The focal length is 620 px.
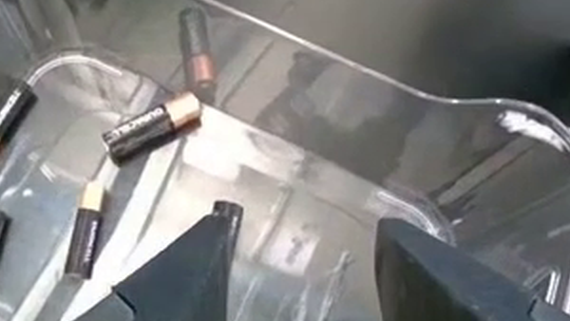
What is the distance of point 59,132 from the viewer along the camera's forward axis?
0.979ft

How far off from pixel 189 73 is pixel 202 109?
22mm

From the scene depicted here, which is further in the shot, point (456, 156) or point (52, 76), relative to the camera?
point (52, 76)

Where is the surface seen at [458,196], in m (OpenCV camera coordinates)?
(0.080, 0.017, 0.292)

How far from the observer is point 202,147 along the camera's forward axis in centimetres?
30.4

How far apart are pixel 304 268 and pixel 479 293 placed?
8.56 inches

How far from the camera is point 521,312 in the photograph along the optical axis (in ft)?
0.24

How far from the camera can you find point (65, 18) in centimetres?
28.4

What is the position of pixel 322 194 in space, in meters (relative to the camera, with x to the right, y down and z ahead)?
(0.017, 0.017, 0.303)

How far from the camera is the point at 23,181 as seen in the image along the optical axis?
11.38 inches

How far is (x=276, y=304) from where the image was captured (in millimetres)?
284

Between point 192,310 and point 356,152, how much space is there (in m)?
0.23

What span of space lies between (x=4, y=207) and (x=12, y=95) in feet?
0.18

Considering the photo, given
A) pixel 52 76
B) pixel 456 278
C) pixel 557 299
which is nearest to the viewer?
pixel 456 278

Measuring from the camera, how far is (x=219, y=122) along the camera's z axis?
31.0cm

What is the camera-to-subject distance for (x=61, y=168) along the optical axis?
0.962ft

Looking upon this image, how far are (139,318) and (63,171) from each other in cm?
24.3

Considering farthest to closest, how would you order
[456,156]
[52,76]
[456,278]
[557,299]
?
1. [52,76]
2. [456,156]
3. [557,299]
4. [456,278]

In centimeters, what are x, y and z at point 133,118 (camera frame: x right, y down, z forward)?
(-7.3, -2.0, 29.2)

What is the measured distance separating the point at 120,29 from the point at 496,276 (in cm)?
23.7

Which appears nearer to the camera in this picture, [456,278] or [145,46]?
[456,278]

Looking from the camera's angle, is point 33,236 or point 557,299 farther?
point 33,236

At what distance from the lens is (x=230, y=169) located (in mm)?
302
